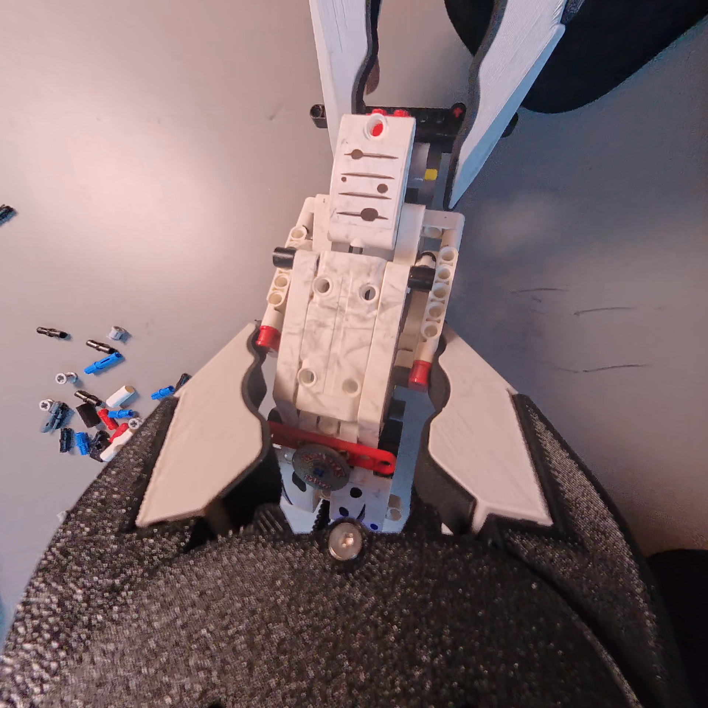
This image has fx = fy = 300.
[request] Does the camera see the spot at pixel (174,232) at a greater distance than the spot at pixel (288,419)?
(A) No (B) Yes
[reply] (B)
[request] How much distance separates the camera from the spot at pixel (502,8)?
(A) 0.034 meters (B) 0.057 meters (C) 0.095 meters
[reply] (C)
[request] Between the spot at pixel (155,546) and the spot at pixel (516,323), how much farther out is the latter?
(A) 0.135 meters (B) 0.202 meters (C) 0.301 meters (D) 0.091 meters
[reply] (A)
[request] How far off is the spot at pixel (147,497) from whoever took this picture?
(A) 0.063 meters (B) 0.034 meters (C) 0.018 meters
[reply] (A)
